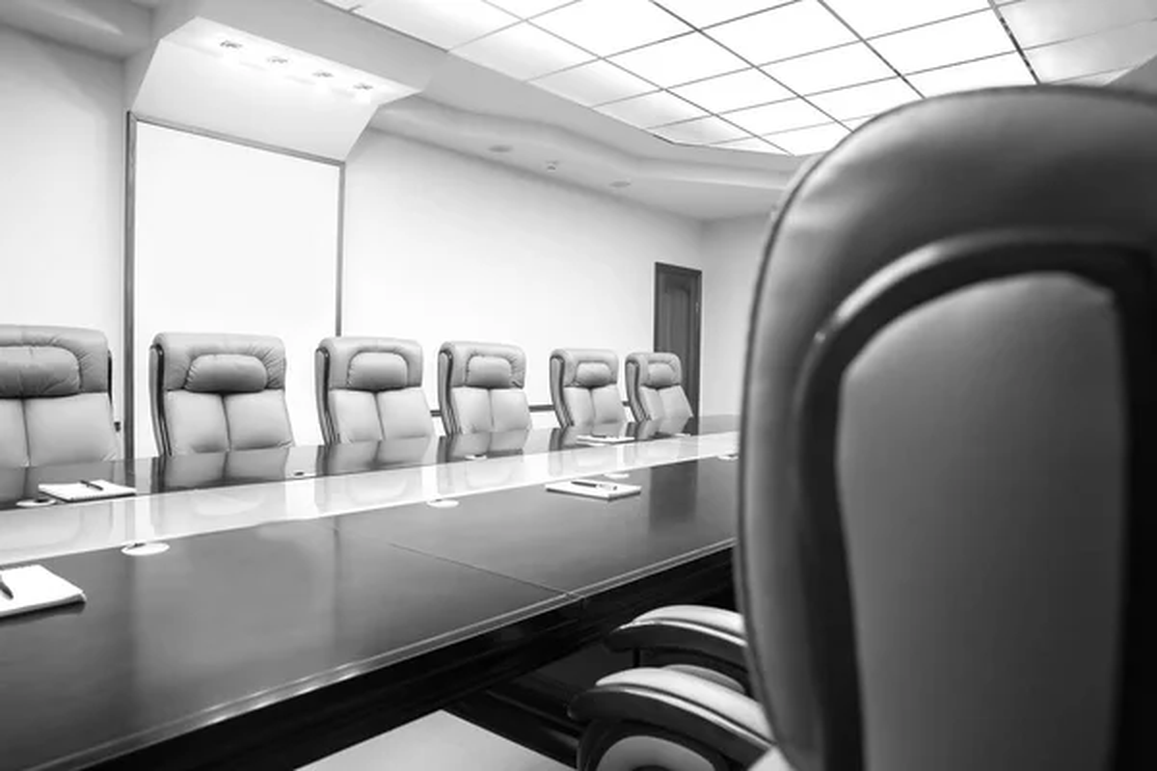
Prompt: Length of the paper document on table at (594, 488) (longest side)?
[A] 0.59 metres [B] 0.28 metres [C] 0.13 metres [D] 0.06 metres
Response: B

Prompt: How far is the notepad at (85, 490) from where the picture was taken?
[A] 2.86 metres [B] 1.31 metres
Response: A

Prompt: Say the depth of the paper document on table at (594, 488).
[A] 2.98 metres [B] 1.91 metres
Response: A

